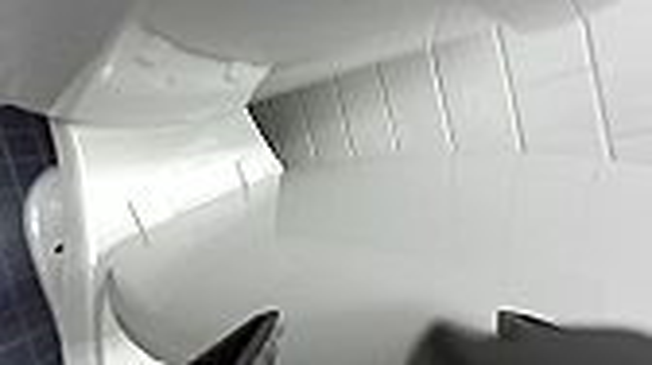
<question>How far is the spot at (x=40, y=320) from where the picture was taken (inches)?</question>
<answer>24.9 inches</answer>
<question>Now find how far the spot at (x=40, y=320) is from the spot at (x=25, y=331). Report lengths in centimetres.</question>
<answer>3.2 centimetres</answer>
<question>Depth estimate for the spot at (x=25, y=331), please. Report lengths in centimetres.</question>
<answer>60.1 centimetres</answer>
